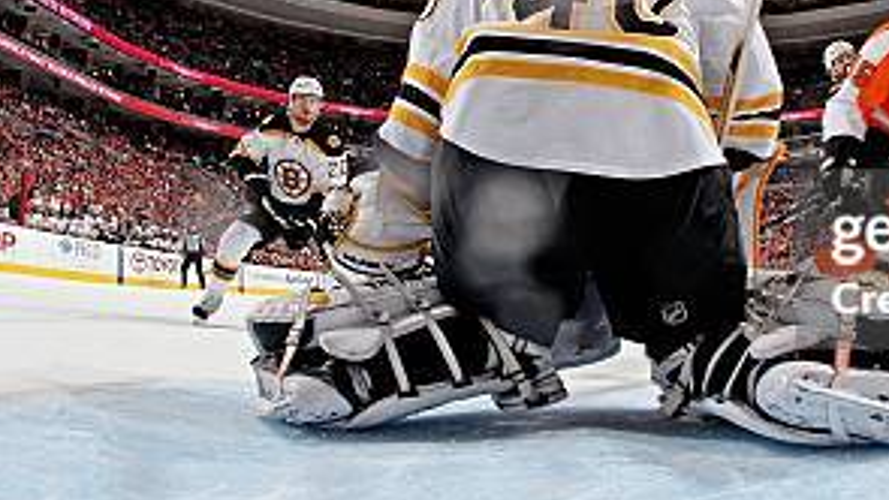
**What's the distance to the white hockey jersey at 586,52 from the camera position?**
roughly 2993 millimeters

